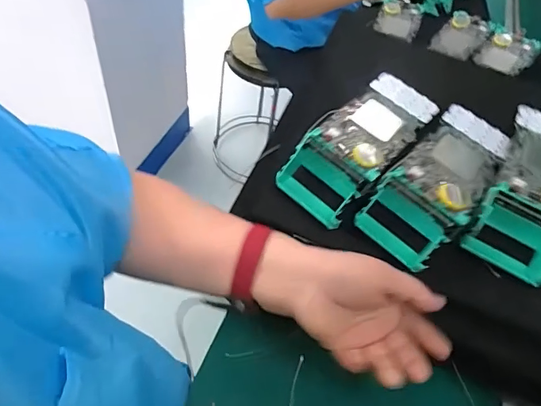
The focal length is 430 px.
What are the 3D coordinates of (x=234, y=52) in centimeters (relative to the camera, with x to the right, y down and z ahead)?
(-11.3, -46.5, 132.1)

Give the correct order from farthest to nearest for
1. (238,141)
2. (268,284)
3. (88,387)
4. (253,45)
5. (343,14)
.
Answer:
(238,141) > (253,45) > (343,14) > (268,284) > (88,387)

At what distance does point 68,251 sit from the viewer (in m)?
0.242

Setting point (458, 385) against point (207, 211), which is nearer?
point (207, 211)

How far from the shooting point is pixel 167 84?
59.14 inches

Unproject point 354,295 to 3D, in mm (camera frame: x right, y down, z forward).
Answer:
(65, 72, 340)

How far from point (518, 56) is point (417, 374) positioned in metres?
0.554

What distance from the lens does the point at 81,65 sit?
4.420ft

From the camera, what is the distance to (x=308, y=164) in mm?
418

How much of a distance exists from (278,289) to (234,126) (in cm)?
138.1

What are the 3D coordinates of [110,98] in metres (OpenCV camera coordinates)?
(-0.558, -0.366, 1.481)

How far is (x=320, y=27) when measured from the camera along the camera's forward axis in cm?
106.6

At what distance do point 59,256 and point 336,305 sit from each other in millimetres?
208

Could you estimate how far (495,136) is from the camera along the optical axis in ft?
1.376

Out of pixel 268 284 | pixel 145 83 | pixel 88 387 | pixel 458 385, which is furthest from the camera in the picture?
pixel 145 83

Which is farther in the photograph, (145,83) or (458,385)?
(145,83)

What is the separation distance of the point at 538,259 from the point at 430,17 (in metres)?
0.765

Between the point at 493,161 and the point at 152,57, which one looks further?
the point at 152,57

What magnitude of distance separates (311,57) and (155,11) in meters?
0.534

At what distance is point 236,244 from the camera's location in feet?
1.176

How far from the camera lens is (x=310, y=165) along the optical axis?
0.418 meters

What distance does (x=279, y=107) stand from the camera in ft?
4.254

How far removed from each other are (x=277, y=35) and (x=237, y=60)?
20.5cm
